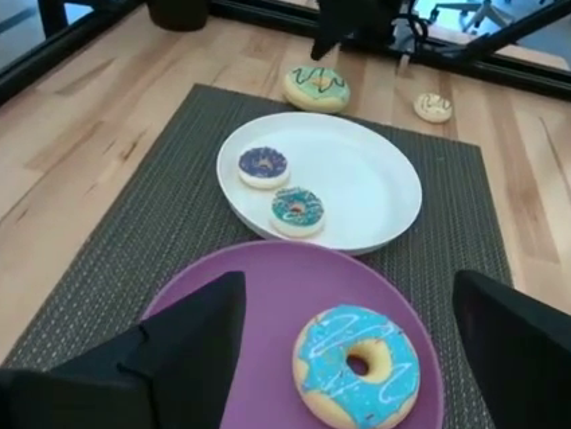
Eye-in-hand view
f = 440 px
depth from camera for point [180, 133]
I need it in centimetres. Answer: about 46.3 cm
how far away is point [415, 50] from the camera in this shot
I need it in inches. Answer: about 26.0 in
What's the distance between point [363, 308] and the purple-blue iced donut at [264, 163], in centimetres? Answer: about 17.9 cm
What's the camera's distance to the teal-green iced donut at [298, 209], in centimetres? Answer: about 37.6 cm
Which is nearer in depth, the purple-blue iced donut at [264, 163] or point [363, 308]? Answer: point [363, 308]
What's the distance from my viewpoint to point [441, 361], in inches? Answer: about 12.3 in
